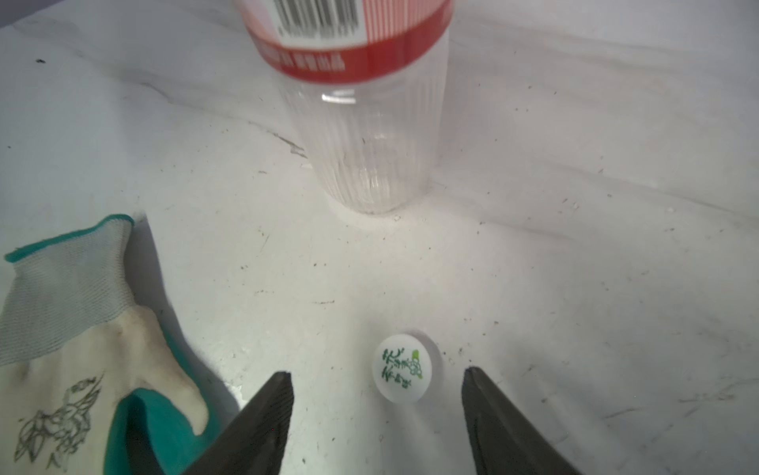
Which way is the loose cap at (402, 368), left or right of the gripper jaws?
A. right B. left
A
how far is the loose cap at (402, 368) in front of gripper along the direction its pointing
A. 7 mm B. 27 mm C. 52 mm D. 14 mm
B
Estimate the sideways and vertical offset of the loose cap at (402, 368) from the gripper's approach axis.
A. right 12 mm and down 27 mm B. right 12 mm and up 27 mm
A
